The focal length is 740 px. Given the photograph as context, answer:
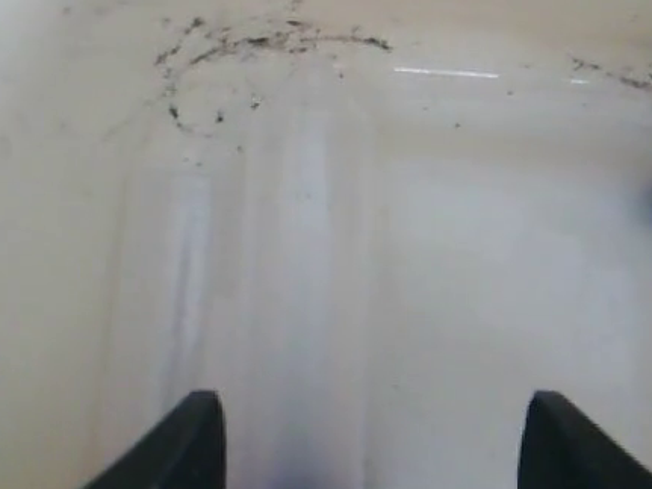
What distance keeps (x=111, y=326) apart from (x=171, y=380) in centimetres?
1.9

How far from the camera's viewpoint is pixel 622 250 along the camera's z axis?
0.565 ft

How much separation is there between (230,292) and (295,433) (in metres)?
0.037

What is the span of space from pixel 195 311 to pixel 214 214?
2.4 cm

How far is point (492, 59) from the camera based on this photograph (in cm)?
17.3

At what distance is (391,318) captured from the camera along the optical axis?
0.587ft

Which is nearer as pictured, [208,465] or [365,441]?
[208,465]

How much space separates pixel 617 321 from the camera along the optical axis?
0.564ft

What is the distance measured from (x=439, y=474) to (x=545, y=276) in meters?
0.053

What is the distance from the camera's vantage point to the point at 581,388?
6.80 inches

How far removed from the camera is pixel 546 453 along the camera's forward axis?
0.101 m

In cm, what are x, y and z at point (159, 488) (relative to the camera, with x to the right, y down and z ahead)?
(-1.9, 2.8, 8.6)

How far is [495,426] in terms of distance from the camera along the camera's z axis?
175 millimetres

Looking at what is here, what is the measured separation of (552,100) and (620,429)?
79mm

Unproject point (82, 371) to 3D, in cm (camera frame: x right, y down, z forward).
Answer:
(-5.6, 2.9, 17.7)

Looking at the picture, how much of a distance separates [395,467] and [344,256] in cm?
5.2

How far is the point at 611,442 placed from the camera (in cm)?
9.7

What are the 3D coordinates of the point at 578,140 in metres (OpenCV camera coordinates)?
(0.060, -0.025, 0.174)

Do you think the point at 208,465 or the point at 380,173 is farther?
the point at 380,173

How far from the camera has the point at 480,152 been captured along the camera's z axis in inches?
6.95
